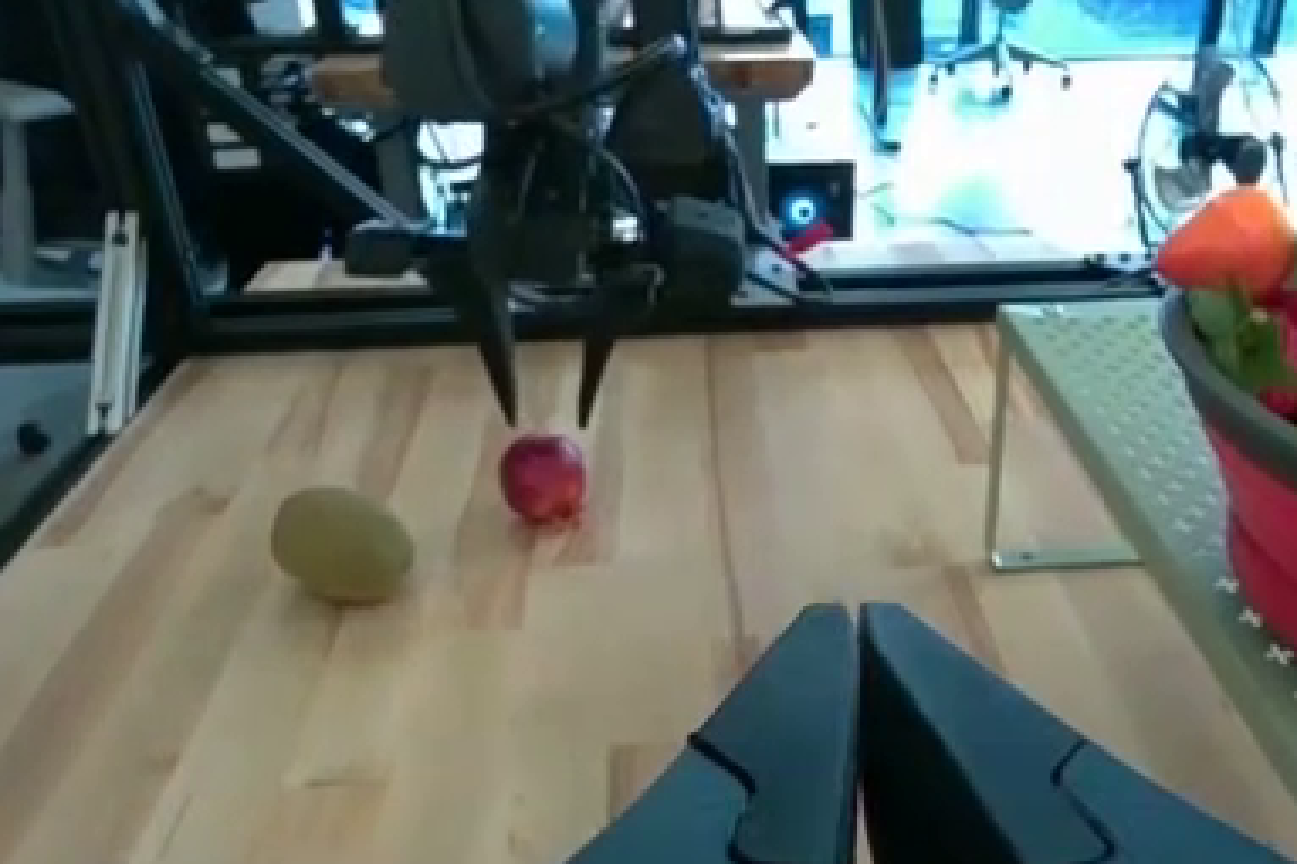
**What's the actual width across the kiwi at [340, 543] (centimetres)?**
6.8 cm.

